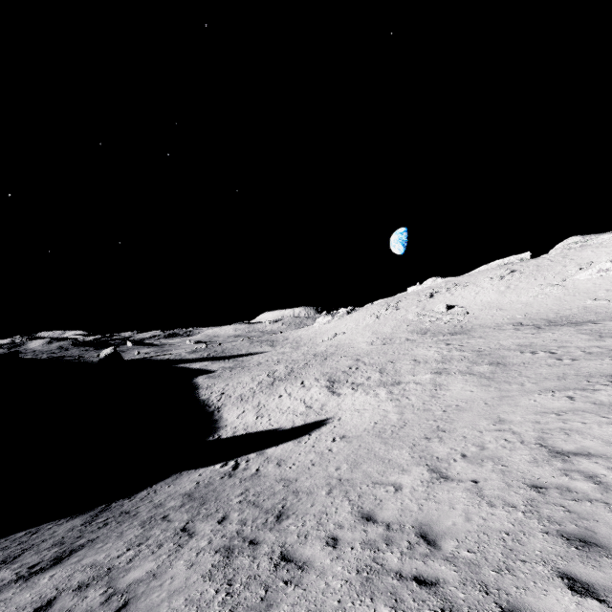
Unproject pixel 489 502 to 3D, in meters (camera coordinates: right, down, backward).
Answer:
(4.04, 4.34, -6.75)

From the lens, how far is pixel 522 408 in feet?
42.3

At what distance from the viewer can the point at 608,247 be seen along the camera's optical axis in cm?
4741

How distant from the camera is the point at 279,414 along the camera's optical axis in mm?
24828

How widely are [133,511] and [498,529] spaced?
12.2 m

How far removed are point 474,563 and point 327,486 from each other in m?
5.96

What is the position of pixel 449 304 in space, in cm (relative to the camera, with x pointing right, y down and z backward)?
(2494, -25, -5303)

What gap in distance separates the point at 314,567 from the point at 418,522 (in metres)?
2.44

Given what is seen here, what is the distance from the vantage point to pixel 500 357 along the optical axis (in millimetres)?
22969

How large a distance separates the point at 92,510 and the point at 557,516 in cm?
1541

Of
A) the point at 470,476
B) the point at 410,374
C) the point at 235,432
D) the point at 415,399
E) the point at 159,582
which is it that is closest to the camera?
the point at 159,582

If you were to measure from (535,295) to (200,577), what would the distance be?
2028 inches

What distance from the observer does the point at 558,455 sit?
8.22 meters

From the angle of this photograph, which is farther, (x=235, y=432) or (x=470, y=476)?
(x=235, y=432)

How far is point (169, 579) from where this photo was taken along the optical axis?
627 cm

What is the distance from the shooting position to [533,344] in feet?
79.5

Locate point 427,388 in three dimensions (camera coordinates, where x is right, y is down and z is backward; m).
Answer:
(8.21, 5.57, -20.61)

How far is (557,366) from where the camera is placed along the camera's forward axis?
685 inches

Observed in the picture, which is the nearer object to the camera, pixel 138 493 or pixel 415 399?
pixel 138 493

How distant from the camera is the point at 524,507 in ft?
20.6

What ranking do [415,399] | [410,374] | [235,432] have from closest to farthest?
[415,399] → [235,432] → [410,374]

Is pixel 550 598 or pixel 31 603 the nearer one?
pixel 550 598

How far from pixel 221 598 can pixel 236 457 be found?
1249 cm
